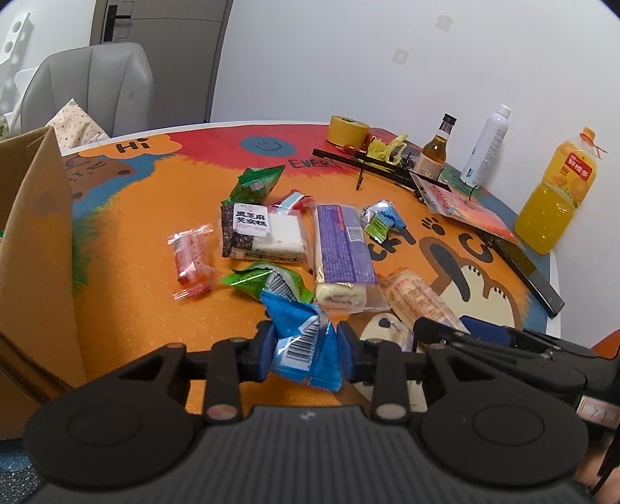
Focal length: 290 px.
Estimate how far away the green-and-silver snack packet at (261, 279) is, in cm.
21.0
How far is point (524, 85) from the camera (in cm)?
49.6
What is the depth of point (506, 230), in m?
0.429
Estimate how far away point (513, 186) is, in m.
0.627
